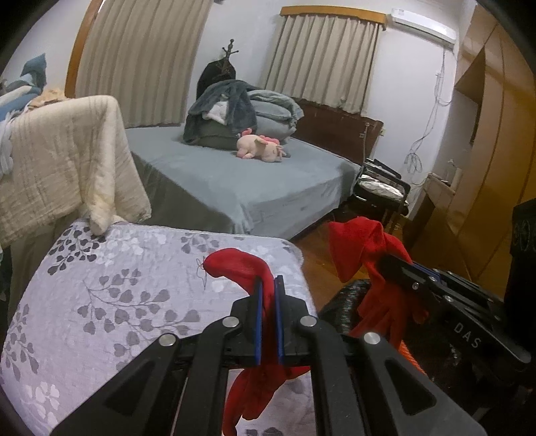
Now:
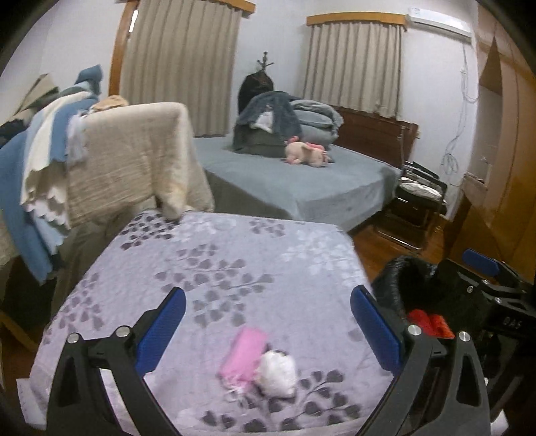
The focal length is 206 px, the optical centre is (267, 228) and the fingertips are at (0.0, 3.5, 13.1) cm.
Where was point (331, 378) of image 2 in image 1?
[269, 434]
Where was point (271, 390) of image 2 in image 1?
out of view
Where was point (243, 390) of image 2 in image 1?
out of view
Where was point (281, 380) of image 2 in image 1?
out of view
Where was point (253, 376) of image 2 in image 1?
out of view
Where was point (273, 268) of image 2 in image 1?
[201, 302]
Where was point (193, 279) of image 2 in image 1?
[113, 316]
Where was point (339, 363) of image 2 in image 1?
[277, 419]
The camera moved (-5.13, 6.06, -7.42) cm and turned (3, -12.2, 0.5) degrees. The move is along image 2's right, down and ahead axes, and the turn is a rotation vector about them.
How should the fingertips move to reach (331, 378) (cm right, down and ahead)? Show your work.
Match in image 1: (269, 434)
Lens distortion: too large to triangulate
Depth ≈ 20.9 cm
Right of the camera ≈ 8.4 cm
Down from the camera ≈ 19.7 cm
From the fingertips = (right, down, depth) - fingertips = (8.4, 19.7, 20.9) - (0.0, 3.5, 13.1) = (8.4, 16.2, 7.8) cm
Between the fingers? no
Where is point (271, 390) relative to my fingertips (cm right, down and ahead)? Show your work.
Match in image 1: out of view, so can't triangulate
Depth ≈ 17.5 cm
Right of the camera ≈ 0.5 cm
Down from the camera ≈ 17.9 cm
From the fingertips = (right, down, depth) - fingertips = (0.5, 17.9, 17.5) - (0.0, 3.5, 13.1) = (0.5, 14.4, 4.4) cm
Between the fingers? no
